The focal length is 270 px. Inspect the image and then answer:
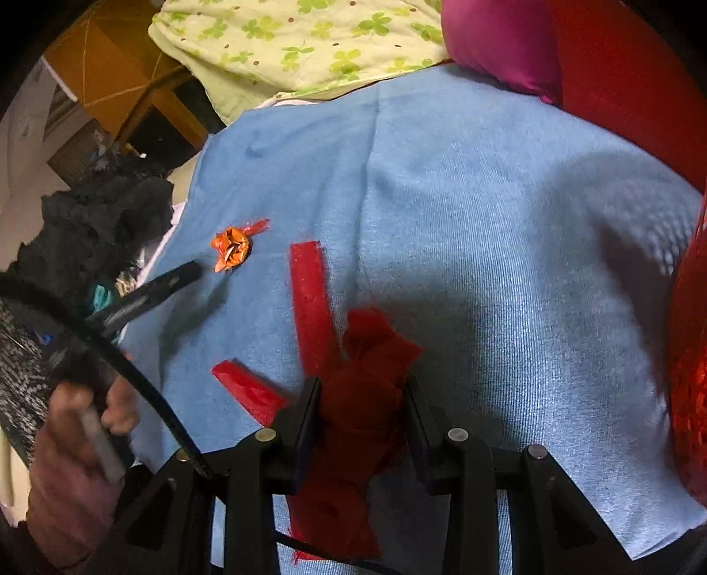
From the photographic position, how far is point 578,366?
0.090 m

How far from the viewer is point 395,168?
0.682ft

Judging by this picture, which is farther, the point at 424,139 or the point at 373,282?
the point at 424,139

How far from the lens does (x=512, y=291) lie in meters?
0.122

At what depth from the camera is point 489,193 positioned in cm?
15.7

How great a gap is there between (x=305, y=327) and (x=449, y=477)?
0.392 ft

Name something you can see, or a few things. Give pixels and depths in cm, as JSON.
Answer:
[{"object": "blanket", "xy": [486, 221], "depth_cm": 14.8}]

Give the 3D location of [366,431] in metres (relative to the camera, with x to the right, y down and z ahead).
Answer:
(0.003, 0.046, 0.096)

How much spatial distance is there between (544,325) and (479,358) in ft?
0.120

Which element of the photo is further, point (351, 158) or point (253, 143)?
point (253, 143)

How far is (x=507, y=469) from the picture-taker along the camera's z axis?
6.5 centimetres

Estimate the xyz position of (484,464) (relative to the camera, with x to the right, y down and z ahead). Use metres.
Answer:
(0.036, 0.044, 0.062)

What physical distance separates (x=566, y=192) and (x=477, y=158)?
7.7cm

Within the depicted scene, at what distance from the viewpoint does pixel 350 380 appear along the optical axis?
10.6cm

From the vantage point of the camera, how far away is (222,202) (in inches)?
16.07

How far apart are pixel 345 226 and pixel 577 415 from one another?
0.191 metres

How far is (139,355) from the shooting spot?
12.03 inches

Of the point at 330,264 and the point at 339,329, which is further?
the point at 330,264
